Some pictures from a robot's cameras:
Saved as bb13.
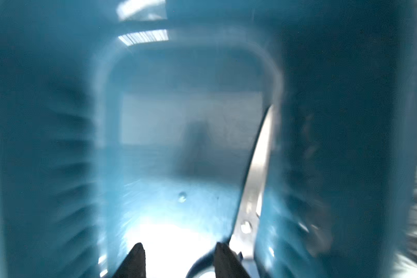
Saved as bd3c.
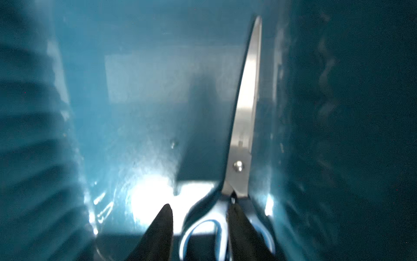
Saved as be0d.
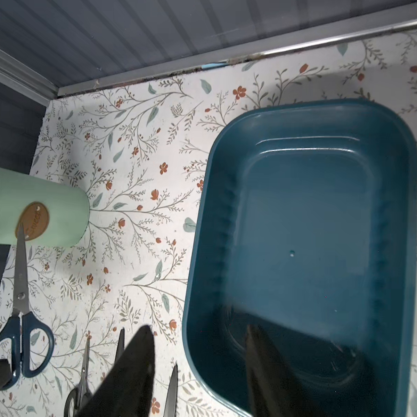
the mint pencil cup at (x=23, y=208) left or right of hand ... left
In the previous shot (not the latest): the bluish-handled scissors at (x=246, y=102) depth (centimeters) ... 8.7
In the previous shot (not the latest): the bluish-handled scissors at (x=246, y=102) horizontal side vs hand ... right
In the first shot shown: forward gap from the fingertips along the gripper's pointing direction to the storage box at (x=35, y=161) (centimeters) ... 1.6
